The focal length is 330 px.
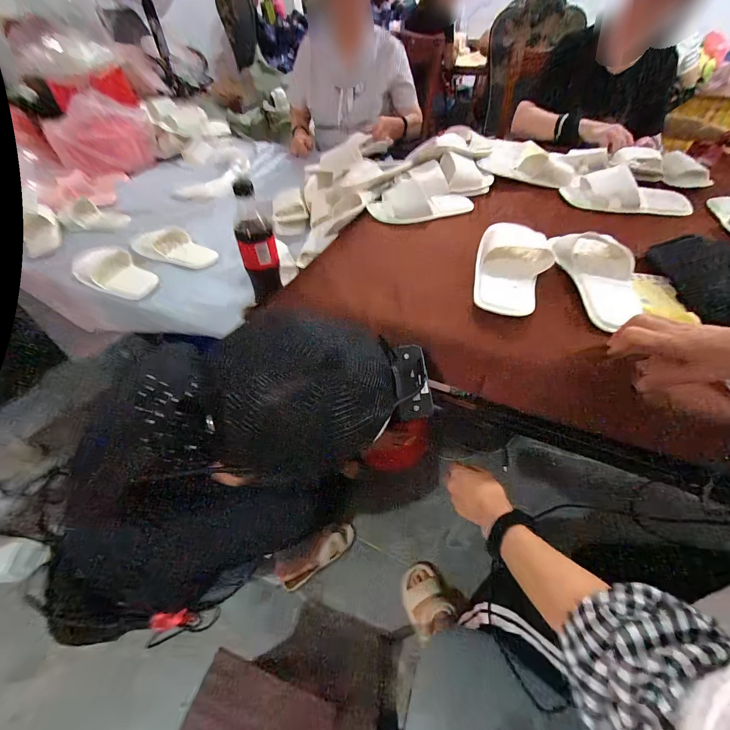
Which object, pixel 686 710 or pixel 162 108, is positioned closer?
pixel 686 710

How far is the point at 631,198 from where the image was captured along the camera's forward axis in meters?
0.74

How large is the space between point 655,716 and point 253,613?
0.98 meters

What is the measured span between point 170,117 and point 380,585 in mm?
1638

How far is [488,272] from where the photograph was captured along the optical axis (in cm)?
55.8

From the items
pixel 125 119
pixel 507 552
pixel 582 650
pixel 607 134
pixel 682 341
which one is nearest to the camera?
pixel 582 650

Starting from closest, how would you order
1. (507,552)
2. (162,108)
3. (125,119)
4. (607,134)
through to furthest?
(507,552), (607,134), (125,119), (162,108)

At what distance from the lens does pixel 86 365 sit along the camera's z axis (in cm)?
105.7

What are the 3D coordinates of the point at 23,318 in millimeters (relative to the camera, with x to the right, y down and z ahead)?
(-940, -129, 912)

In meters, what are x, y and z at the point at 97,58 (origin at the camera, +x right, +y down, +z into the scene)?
(-0.874, -1.003, 1.081)

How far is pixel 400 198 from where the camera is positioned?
0.71 meters

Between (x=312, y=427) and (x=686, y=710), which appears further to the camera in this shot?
(x=312, y=427)

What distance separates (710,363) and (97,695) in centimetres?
137.0

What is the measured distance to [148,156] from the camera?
1.13m

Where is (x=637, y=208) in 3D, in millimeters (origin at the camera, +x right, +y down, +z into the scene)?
(604, -348, 733)

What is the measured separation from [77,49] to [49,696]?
1799 millimetres

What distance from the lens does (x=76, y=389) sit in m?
1.09

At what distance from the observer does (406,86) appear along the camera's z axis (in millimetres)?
1225

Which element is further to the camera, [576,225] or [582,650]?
[576,225]

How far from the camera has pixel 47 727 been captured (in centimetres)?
75.3

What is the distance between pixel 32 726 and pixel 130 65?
1944 mm

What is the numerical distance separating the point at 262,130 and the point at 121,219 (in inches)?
38.74

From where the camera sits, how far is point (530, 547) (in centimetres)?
33.9
